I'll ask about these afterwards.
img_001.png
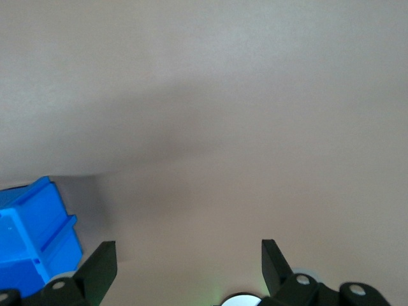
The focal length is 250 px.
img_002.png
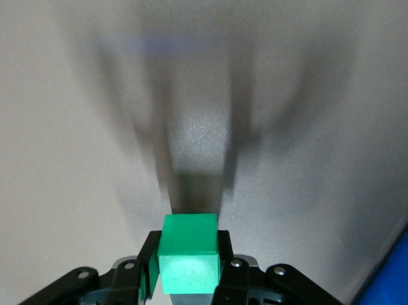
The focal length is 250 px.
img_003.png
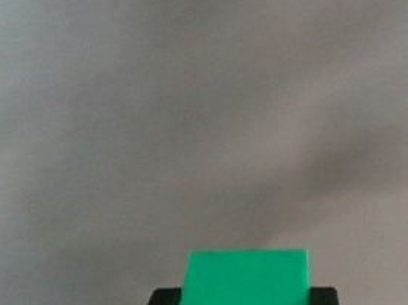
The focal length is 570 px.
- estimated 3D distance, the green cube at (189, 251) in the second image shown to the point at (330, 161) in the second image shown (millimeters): 103
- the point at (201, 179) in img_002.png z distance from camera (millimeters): 168
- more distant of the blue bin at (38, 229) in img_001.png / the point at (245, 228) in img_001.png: point at (245, 228) in img_001.png
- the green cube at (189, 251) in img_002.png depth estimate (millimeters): 136
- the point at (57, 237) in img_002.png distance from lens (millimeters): 210
